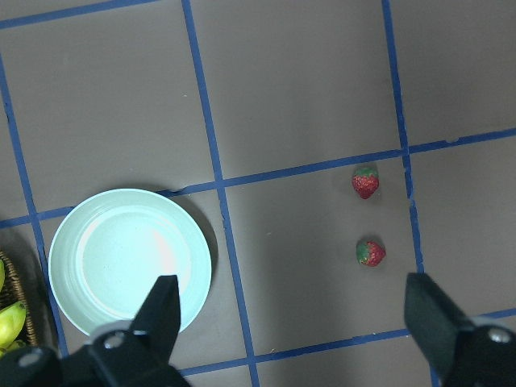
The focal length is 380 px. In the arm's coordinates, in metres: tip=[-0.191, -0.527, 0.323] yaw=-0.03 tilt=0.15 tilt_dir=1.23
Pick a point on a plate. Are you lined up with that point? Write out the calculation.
Plate: pixel (124, 238)
Spot straight below the gripper: (268, 207)
Offset right in the image ≈ -0.176 m
Offset up in the image ≈ -0.035 m
Image right, in the arm's axes = (cos(yaw), sin(yaw)) = (cos(-0.03), sin(-0.03)) = (1.000, -0.030)
Image up, in the arm's axes = (-sin(yaw), cos(yaw)) = (0.030, 1.000)
Move = offset right · image right + offset up · image up = -0.176 · (1.000, -0.030) + (-0.035) · (0.030, 1.000) = (-0.177, -0.030) m
Goal = tip + move = (-0.191, -0.527) + (-0.177, -0.030) = (-0.368, -0.557) m
Distance to move = √((-0.177)² + (-0.030)²) = 0.180 m
Lined up (within 0.02 m)? 0.180 ≥ 0.02, so no
